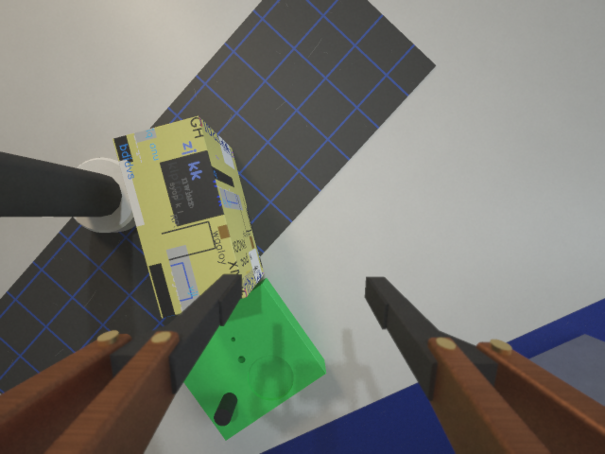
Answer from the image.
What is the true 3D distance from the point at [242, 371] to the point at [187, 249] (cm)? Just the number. 17
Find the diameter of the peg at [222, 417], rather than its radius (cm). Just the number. 2
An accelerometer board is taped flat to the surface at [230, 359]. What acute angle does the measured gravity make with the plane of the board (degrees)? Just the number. 90
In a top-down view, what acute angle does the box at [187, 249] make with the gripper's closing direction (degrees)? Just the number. 75
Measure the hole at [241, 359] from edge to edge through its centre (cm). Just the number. 1
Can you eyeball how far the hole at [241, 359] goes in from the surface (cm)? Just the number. 1
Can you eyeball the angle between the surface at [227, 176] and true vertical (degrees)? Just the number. 0
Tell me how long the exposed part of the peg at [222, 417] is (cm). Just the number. 2
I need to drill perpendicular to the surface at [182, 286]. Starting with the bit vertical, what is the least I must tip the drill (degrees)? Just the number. 0
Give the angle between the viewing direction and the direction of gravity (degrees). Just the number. 2
